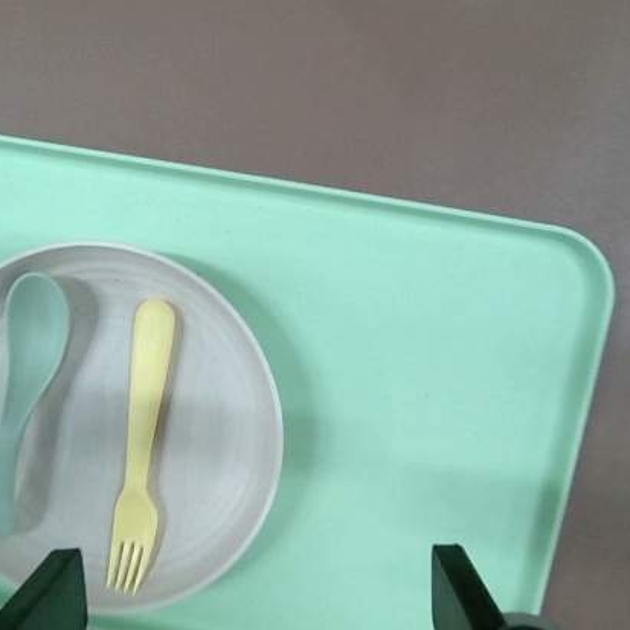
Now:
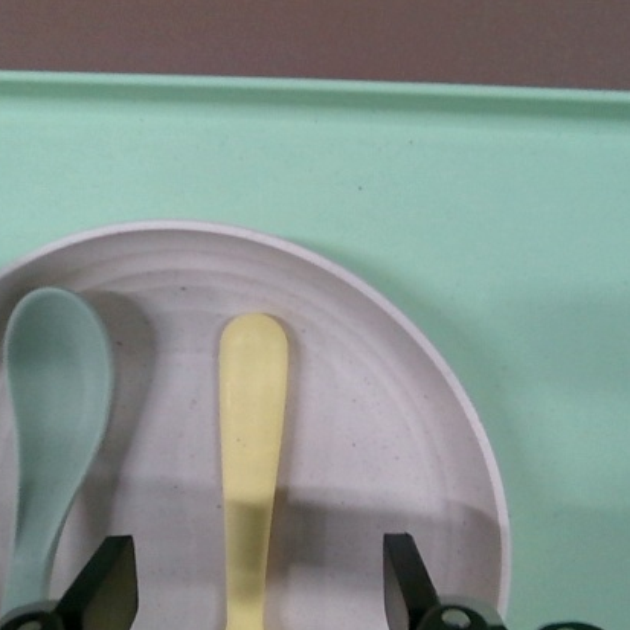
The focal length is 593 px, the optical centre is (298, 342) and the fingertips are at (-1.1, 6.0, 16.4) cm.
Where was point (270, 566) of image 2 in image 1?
[154, 452]
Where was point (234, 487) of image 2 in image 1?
[135, 402]
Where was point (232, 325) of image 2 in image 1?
[144, 305]
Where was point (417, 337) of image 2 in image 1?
[240, 322]
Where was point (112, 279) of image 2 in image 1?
[74, 270]
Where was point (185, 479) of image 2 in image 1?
[108, 395]
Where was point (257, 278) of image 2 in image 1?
[160, 279]
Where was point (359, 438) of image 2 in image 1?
[214, 379]
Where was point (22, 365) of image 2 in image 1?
[15, 317]
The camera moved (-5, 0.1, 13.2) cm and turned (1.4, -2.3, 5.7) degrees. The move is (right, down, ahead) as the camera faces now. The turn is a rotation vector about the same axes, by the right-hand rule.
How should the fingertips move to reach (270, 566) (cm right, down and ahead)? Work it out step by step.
In image 1: (154, 452)
Lens distortion: small
With the camera's turn undone = (154, 452) rotated by (-1.4, 2.3, -5.7) degrees = (191, 479)
Parallax in y = 479 - 566 = -87 px
Pixels from centre = 479 - 342 = 137 px
Depth = (focal length * move down - pixels from centre * move ahead) / parallax = (593 * 0.1 - 137 * 13.2) / (-87) = (59.3 - 1808.4) / (-87) = -1749.1 / (-87) = 20.1 cm
Right of the camera = (x - centre x) * depth / focal length = (270 - 298) * 20.1 / 593 = -0.9 cm
Down from the camera = (y - centre y) * depth / focal length = (566 - 342) * 20.1 / 593 = 7.6 cm
Offset = (right, down, depth) - fingertips = (-0.9, 7.6, 20.1) - (-1.1, 6.0, 16.4) = (0.2, 1.6, 3.7) cm
Would closing now pinch that exact spot? no
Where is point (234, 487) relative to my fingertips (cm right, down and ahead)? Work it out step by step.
In image 1: (135, 402)
Lens distortion: small
With the camera's turn undone = (135, 402) rotated by (-1.4, 2.3, -5.7) degrees = (167, 431)
Parallax in x = 167 - 234 = -67 px
Pixels from centre = 167 - 298 = -131 px
Depth = (focal length * move right - pixels from centre * move ahead) / parallax = (593 * (-5) - (-131) * 13.2) / (-67) = (-2965 - (-1729.2)) / (-67) = -1235.8 / (-67) = 18.4 cm
Right of the camera = (x - centre x) * depth / focal length = (234 - 298) * 18.4 / 593 = -2.0 cm
Down from the camera = (y - centre y) * depth / focal length = (487 - 342) * 18.4 / 593 = 4.5 cm
Offset = (right, down, depth) - fingertips = (-2.0, 4.5, 18.4) - (-1.1, 6.0, 16.4) = (-0.9, -1.5, 2.0) cm
Would closing now pinch that exact spot? no
